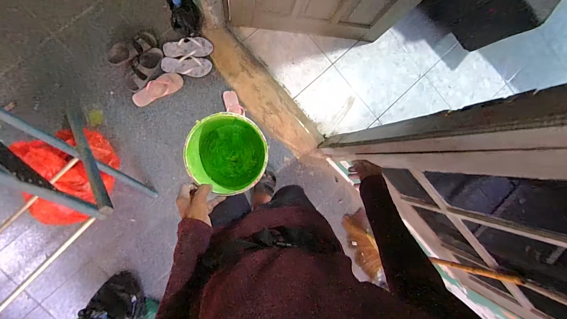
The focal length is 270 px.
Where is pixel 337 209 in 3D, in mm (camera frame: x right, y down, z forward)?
(305, 281, 1533)

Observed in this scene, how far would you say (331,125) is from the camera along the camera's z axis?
152.9 centimetres

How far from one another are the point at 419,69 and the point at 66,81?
190.5 cm

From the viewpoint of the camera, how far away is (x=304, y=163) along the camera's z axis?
4.904 feet

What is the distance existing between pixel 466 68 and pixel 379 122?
0.667 meters

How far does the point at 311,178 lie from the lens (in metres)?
1.509

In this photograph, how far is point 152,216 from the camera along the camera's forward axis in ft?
4.576

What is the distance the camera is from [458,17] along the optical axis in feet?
4.886

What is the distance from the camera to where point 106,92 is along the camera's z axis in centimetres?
135.8

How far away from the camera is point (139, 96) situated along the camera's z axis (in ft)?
4.486

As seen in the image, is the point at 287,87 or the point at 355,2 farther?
the point at 287,87

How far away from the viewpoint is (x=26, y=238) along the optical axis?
1.353 metres

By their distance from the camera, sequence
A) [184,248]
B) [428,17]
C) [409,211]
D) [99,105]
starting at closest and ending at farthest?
[184,248]
[409,211]
[99,105]
[428,17]

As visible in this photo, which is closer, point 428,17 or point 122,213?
point 122,213

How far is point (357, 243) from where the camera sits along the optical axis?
153.2 cm

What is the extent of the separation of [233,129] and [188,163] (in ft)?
0.642

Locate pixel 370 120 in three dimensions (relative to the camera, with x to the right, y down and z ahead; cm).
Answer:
(50.3, -22.5, 156.3)

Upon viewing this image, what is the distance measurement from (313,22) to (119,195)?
4.390 ft

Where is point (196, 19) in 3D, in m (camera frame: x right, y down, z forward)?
(-0.430, -0.696, 1.350)

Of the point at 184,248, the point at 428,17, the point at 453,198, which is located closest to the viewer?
the point at 184,248

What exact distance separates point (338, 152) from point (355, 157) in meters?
0.119

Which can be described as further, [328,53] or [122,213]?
[328,53]

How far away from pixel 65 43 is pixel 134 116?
44.7 cm
